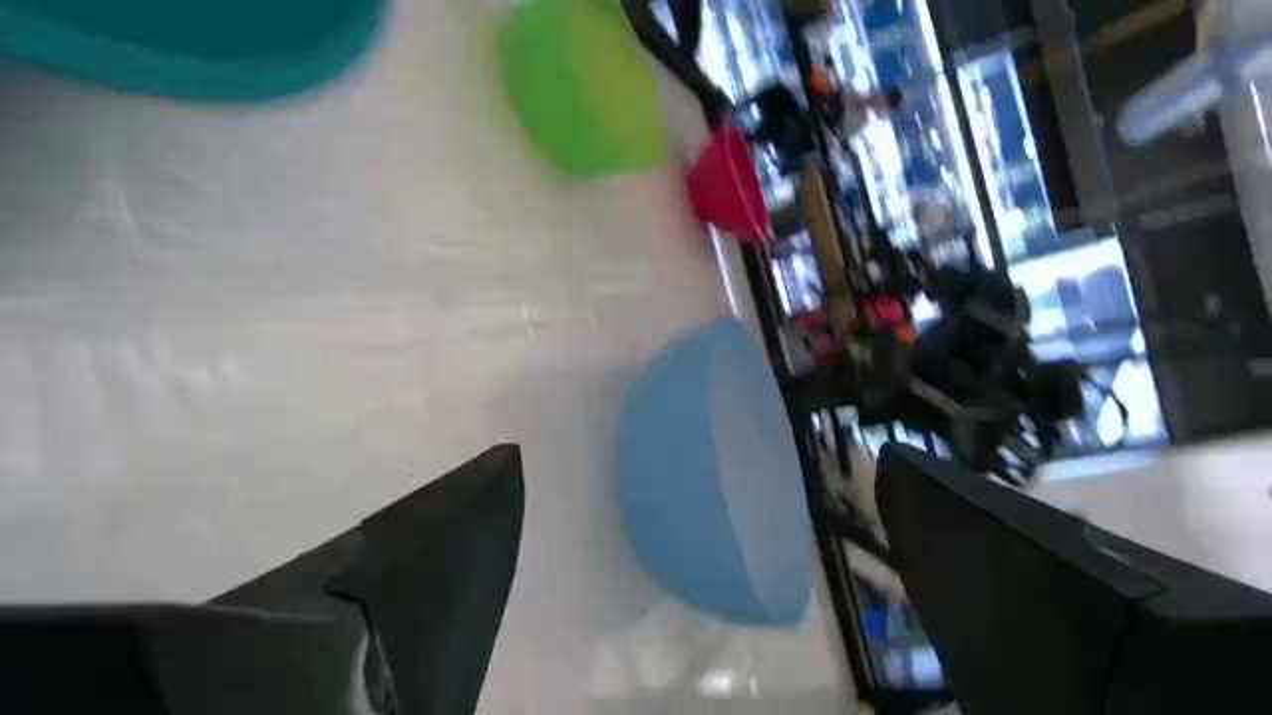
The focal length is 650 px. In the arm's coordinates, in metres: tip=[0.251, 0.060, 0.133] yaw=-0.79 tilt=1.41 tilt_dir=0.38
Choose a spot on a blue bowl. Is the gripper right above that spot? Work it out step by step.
Blue bowl: at (712, 505)
Spot straight below the gripper: (156, 604)
Offset right in the image ≈ 0.193 m
Offset up in the image ≈ 0.123 m
Image right, in the arm's axes = (cos(yaw), sin(yaw)) = (cos(-0.79), sin(-0.79)) = (0.704, -0.710)
Image up, in the arm's axes = (-sin(yaw), cos(yaw)) = (0.710, 0.704)
Move = offset right · image right + offset up · image up = 0.193 · (0.704, -0.710) + 0.123 · (0.710, 0.704) = (0.223, -0.050) m
Target = tip + move = (0.251, 0.060) + (0.223, -0.050) = (0.474, 0.010) m
Distance to move = √(0.223² + (-0.050)²) = 0.229 m
Lined up (within 0.02 m)? 0.229 ≥ 0.02, so no
